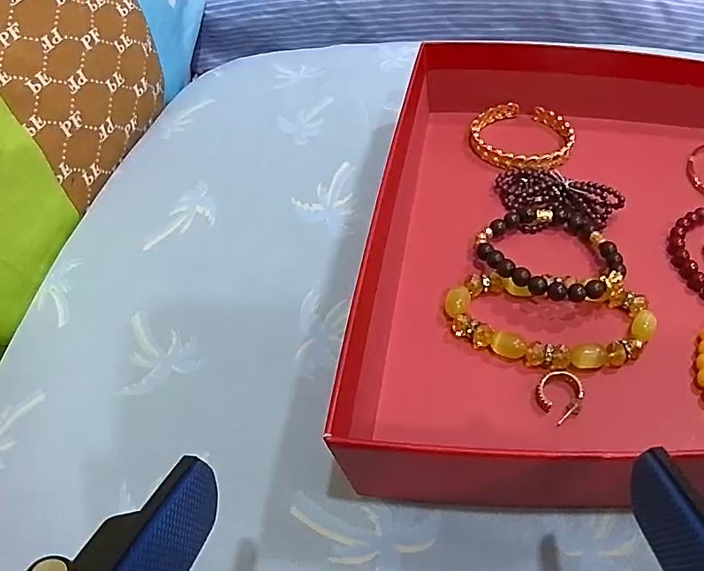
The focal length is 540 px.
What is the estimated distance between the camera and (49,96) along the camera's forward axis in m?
0.298

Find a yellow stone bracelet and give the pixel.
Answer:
[545,331]

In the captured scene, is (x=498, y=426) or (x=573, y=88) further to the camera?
(x=573, y=88)

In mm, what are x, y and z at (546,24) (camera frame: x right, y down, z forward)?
(160, -227, 406)

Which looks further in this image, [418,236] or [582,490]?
[418,236]

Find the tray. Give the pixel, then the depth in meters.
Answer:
[612, 473], 0.131 meters

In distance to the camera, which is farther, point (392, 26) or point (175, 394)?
point (392, 26)

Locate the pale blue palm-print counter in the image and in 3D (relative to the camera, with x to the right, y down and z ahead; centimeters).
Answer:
[207,274], at (-7.3, -0.6, 26.5)

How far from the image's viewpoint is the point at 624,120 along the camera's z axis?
294mm

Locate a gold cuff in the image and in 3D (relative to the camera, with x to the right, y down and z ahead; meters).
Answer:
[521, 134], at (0.097, -0.089, 0.297)

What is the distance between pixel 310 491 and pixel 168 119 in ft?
1.023

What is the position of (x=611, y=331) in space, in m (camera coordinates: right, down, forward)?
(0.105, 0.018, 0.202)

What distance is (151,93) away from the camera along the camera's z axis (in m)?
0.389

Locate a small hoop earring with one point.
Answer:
[561,394]

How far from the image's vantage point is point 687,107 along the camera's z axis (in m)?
0.274

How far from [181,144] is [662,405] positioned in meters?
0.328

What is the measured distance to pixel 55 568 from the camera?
6.7 cm

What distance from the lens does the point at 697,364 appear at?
0.180 m

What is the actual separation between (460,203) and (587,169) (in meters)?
0.076

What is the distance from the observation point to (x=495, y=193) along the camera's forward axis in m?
0.267

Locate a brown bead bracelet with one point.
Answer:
(545,261)

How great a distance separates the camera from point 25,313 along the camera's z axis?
292 mm

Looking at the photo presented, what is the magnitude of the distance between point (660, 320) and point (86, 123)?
355 millimetres
